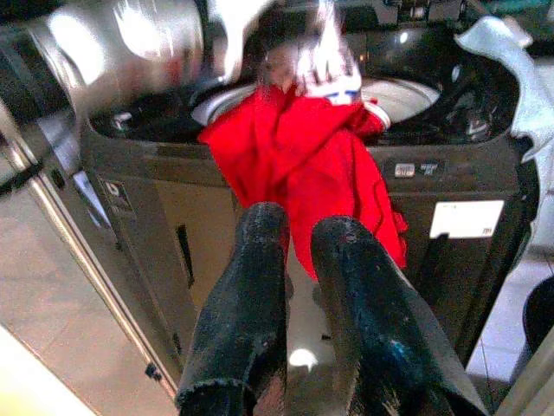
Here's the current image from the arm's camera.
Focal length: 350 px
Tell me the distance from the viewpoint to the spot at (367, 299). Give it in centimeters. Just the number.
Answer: 6.3
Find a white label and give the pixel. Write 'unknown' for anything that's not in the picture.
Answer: (466, 218)
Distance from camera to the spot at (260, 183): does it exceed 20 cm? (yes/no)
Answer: Yes.
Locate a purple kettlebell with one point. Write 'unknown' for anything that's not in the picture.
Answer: unknown
